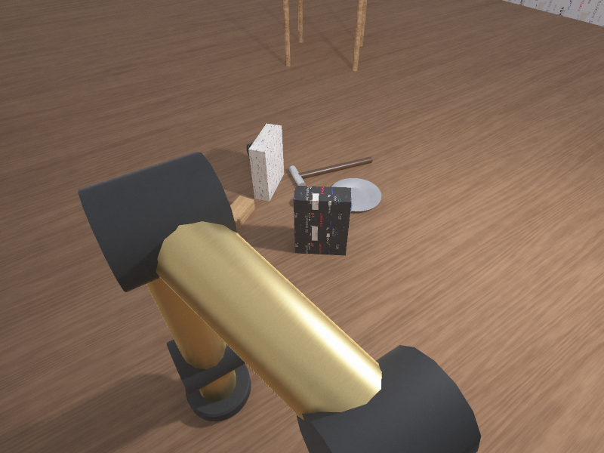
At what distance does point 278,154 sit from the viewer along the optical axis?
133.3 cm

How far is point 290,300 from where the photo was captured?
13.45 inches

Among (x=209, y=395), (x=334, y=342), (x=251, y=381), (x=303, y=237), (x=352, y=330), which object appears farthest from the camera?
(x=303, y=237)

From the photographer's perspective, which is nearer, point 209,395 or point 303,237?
point 209,395

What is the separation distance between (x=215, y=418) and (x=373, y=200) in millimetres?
832

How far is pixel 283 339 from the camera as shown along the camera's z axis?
0.323m

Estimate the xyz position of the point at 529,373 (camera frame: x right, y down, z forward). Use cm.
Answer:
(53.1, 34.3, 89.4)

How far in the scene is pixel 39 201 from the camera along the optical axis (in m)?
1.349

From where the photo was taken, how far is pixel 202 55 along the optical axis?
90.52 inches

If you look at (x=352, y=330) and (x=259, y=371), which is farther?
(x=352, y=330)

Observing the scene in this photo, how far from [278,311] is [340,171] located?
3.851 ft

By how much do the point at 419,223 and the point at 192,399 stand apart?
0.846 metres

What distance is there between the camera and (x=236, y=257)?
348 millimetres

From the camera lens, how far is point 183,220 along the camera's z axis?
1.150 ft

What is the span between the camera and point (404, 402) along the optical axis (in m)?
0.309

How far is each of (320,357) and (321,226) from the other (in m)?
0.768

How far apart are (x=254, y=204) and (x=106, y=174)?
61.8cm

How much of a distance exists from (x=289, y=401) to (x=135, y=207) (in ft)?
0.706

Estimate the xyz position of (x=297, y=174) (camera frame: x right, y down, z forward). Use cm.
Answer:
(-1.5, -18.9, 140.4)

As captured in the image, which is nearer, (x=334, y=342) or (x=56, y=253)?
(x=334, y=342)

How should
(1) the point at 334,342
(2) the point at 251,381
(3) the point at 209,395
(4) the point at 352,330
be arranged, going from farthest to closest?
(4) the point at 352,330
(2) the point at 251,381
(3) the point at 209,395
(1) the point at 334,342

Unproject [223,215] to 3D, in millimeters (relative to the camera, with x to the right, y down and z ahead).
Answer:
(-76, -10, 367)

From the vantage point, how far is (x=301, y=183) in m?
1.374
